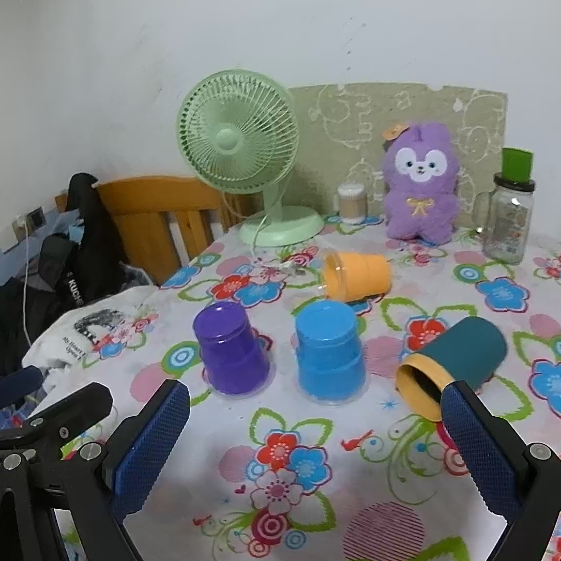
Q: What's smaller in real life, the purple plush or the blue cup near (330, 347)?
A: blue cup
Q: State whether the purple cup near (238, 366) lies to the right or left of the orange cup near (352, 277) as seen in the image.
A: left
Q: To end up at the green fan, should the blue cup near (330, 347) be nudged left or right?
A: left
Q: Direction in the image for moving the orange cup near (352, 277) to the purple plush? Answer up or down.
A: up
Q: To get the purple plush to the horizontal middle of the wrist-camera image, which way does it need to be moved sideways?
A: left
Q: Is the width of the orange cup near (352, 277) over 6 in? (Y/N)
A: N
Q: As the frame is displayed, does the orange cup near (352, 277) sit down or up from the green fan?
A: down
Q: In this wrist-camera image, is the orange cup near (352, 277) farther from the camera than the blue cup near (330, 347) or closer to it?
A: farther
